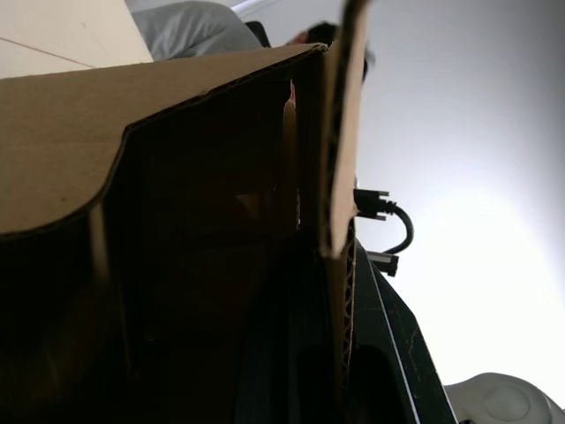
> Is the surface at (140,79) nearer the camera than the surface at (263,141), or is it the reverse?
surface at (140,79)
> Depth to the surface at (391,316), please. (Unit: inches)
2.6
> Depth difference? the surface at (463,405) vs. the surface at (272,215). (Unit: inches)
6.3
